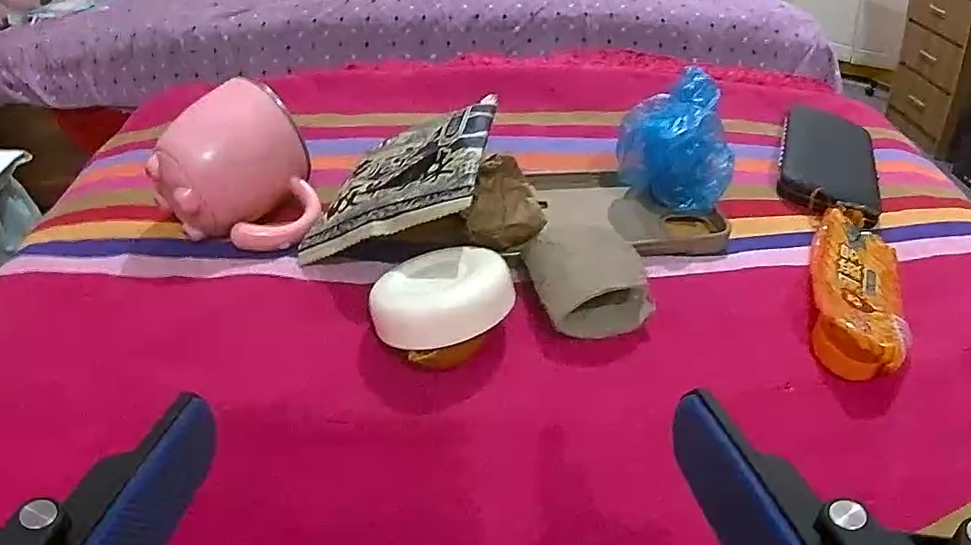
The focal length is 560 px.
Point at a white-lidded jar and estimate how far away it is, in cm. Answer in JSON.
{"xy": [441, 303], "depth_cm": 21.5}
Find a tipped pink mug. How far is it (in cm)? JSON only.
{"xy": [236, 171], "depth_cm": 27.5}
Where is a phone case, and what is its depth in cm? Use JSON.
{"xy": [686, 222], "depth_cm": 30.5}
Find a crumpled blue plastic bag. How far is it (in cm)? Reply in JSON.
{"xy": [676, 143], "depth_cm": 28.0}
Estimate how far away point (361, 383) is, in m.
0.217
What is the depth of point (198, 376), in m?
0.217
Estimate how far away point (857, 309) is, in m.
0.217
